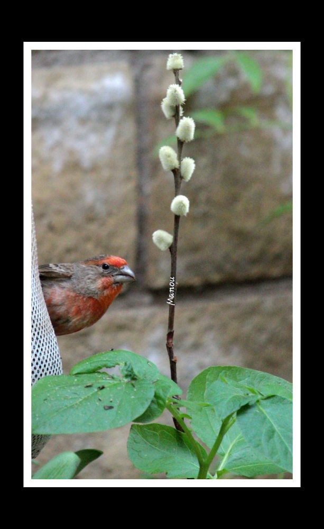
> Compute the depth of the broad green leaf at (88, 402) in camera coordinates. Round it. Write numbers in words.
Fifty centimetres.
